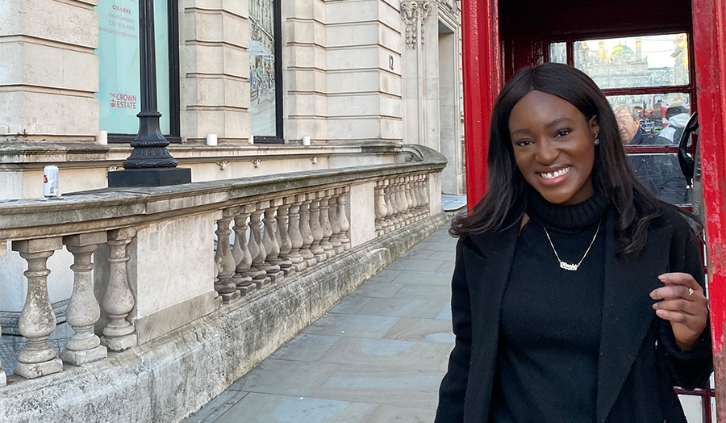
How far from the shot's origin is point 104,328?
12.7 feet

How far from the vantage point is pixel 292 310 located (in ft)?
19.0

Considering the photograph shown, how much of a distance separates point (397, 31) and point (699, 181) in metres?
14.0

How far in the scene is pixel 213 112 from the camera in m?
10.6

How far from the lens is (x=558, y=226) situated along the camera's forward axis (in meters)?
1.83

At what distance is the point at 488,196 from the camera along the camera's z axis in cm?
200

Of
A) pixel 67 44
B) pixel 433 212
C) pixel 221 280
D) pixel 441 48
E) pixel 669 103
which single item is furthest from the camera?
pixel 441 48

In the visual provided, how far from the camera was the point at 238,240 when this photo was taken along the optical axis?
5316mm

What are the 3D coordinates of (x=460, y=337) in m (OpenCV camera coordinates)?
(0.29, 0.37, 1.98)

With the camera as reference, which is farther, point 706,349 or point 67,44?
point 67,44

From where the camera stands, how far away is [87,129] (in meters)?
7.80

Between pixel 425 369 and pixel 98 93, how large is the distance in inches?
230

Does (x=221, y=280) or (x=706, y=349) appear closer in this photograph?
(x=706, y=349)

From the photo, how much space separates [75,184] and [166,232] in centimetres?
378

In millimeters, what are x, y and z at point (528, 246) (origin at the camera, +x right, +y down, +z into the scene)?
(458, 97, 1864)

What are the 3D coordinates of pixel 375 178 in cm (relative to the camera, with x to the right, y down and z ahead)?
(16, -42, 859)

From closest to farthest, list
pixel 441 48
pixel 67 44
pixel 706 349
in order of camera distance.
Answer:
pixel 706 349, pixel 67 44, pixel 441 48

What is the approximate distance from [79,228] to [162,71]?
707cm

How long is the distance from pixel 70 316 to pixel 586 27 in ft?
10.1

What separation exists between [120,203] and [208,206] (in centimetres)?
99

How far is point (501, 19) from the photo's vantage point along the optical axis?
321 cm

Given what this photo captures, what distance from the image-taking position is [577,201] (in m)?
1.83

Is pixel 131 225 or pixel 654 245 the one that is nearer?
pixel 654 245
